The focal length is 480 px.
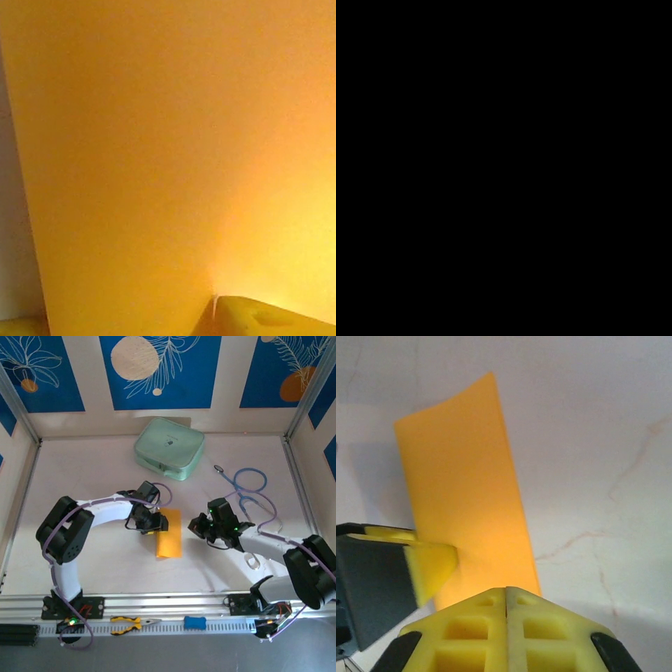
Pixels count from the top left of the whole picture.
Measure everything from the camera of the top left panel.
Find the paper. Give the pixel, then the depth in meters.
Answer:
[202, 96], 0.082 meters

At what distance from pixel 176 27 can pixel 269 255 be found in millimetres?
58

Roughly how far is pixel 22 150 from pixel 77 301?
3.0 centimetres

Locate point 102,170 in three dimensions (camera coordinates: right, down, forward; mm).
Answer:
(-11, 0, 77)

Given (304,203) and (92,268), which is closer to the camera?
(92,268)

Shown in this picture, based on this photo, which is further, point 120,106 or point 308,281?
point 308,281

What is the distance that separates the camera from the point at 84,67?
69mm

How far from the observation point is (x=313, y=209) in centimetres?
11.3

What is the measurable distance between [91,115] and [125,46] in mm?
12

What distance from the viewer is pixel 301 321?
0.08 meters

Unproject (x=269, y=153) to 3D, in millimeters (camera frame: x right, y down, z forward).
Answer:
(20, -3, 97)

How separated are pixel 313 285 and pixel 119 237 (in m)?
0.06

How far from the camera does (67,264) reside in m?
0.08

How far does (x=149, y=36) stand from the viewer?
7.2 centimetres

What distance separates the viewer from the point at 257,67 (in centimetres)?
8.7

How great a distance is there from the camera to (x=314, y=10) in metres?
0.09

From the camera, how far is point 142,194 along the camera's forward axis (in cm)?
8.3

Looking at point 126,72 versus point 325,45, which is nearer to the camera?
point 126,72
